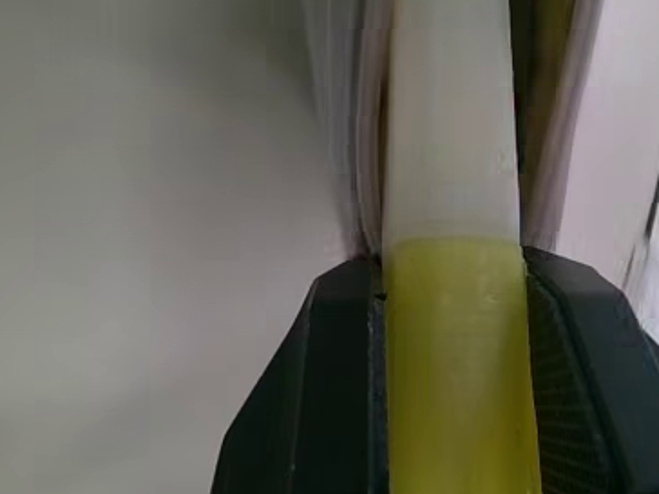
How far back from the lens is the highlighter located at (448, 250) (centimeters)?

Around 8.7 centimeters.

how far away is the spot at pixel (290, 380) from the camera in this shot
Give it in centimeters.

Roughly 7.2 centimeters.

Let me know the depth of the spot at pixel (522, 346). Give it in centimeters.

The depth is 8.4 centimeters.

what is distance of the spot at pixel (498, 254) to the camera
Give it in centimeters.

Somewhere near 8.7 centimeters.

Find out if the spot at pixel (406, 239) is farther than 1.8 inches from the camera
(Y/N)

Y.

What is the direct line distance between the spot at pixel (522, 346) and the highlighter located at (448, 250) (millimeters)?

That's roughly 14 millimeters.

